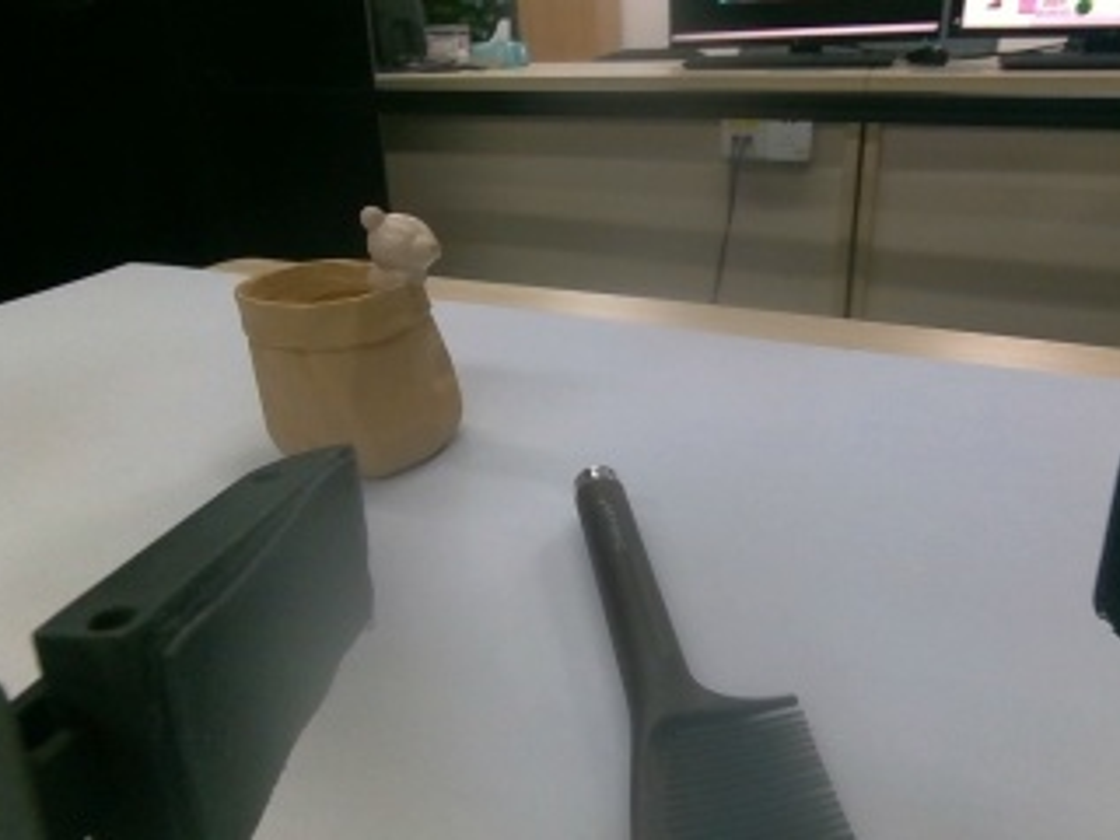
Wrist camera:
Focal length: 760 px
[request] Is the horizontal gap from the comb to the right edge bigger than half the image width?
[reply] no
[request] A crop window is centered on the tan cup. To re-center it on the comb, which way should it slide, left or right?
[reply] right
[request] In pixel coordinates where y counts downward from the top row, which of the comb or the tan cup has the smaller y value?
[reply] the tan cup
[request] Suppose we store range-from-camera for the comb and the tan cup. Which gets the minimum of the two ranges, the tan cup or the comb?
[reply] the comb
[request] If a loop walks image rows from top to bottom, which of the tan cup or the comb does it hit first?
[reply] the tan cup
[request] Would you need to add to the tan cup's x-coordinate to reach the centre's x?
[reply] yes
